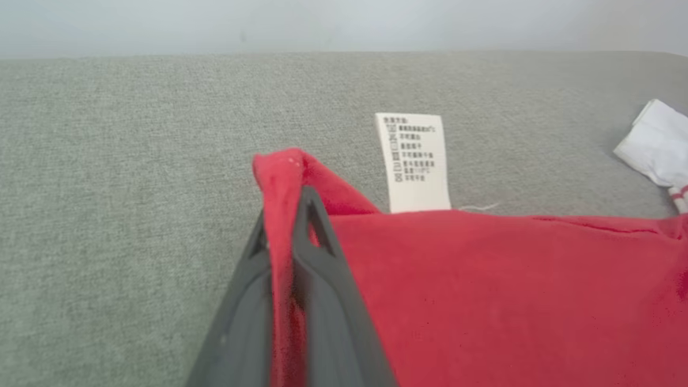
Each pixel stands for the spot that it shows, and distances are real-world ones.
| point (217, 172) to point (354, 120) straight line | 99 millimetres. |
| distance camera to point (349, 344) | 66 millimetres. |
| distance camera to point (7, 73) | 191 millimetres. |
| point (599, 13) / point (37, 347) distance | 744 millimetres. |
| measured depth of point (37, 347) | 105 millimetres. |
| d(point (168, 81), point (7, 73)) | 92 millimetres. |
